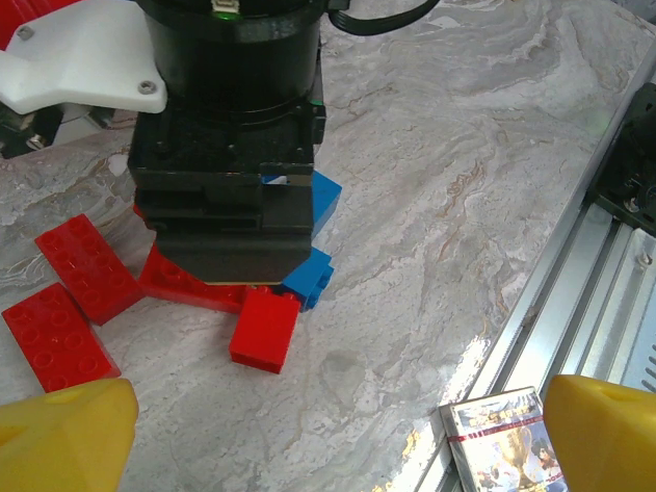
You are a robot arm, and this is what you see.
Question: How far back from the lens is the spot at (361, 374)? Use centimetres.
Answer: ~26.0 centimetres

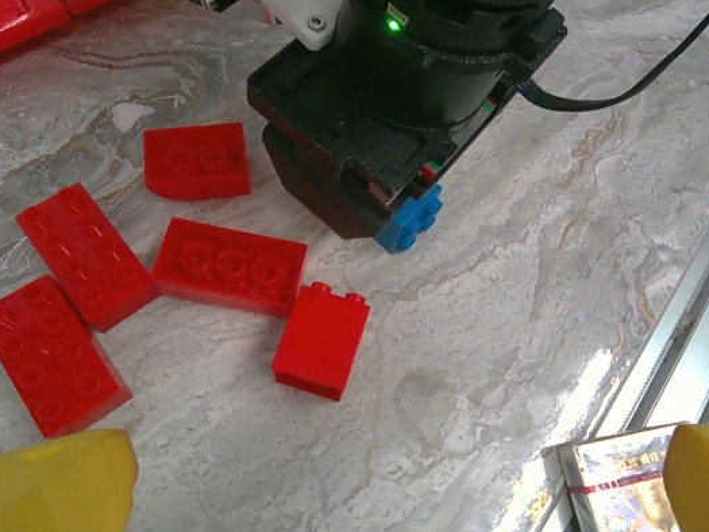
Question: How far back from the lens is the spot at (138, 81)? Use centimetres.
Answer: ~30.4 centimetres

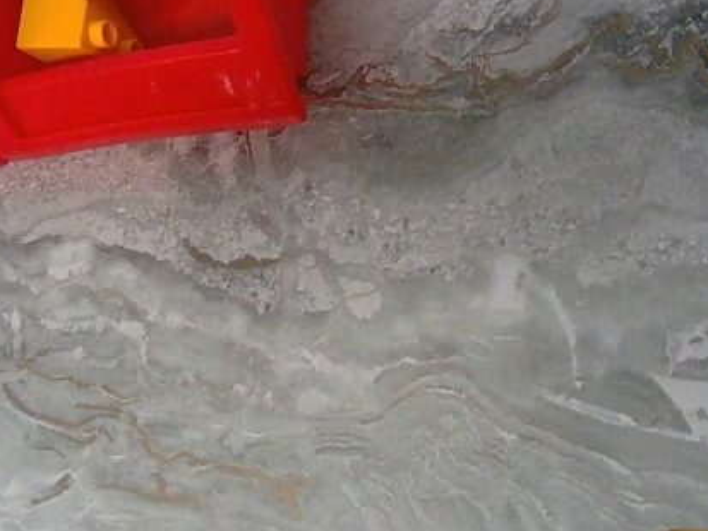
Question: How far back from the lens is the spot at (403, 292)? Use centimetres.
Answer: ~21.5 centimetres

